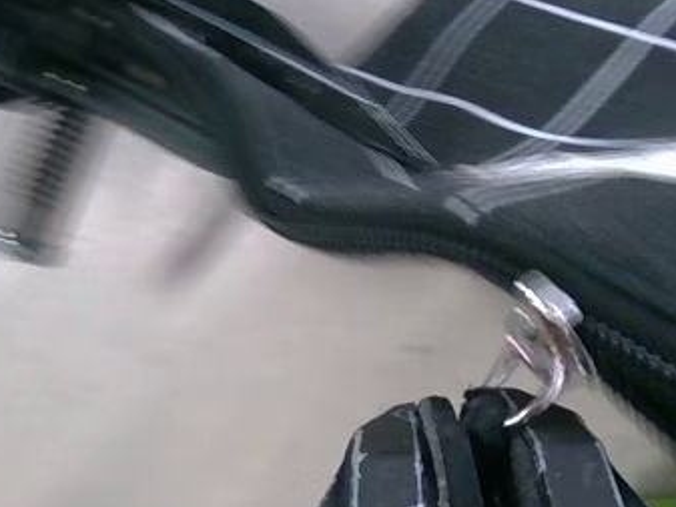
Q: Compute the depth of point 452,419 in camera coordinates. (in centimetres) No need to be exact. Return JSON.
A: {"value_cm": 8}
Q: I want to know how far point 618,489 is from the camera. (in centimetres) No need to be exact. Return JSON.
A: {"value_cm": 7}
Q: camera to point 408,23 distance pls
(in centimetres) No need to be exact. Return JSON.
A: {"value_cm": 21}
